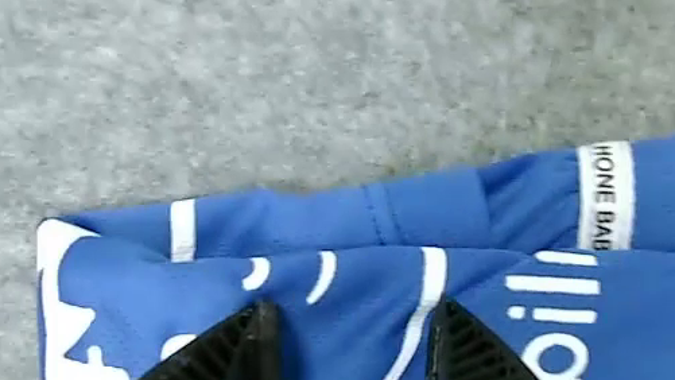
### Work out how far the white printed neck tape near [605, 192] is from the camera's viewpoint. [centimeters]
13.3 centimeters

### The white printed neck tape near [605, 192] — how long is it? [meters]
0.023 meters

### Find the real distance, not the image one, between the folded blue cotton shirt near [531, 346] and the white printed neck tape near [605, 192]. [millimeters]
38 millimeters

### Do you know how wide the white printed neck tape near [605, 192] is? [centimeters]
1.2 centimeters

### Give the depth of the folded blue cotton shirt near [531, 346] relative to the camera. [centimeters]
12.8 centimeters

